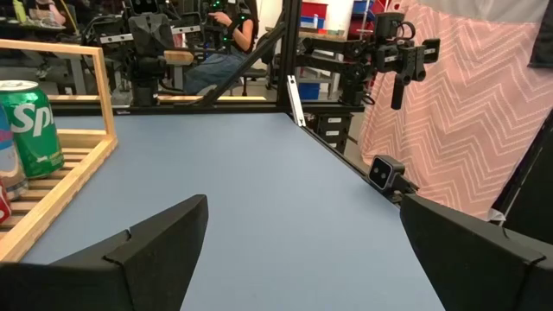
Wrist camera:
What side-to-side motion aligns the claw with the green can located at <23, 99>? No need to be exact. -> For the green can located at <23, 99>: 13 in left.
